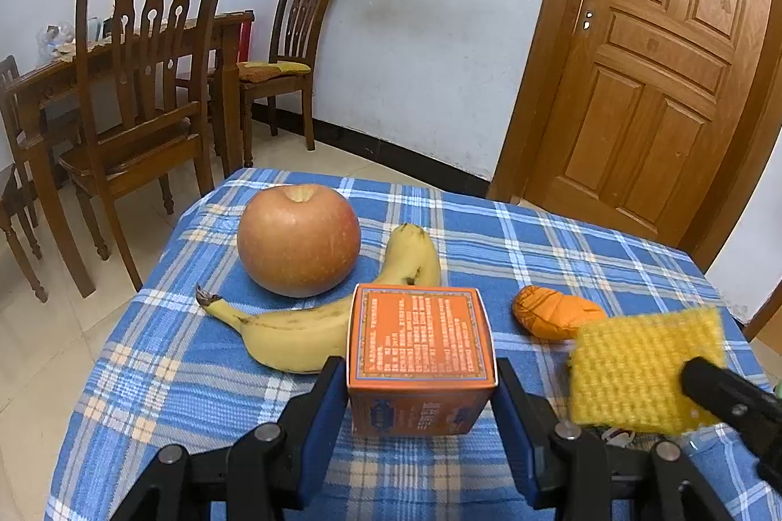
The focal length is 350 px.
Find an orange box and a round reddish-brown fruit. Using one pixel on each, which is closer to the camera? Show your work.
Orange box: at (421, 357), depth ≈ 10.8 cm
Round reddish-brown fruit: at (299, 235), depth ≈ 16.8 cm
Comparison: 10.8 < 16.8
Answer: orange box
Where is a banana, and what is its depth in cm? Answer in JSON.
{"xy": [299, 342], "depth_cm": 14.9}
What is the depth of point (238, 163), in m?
1.121
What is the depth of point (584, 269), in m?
0.286
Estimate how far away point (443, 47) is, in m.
1.181
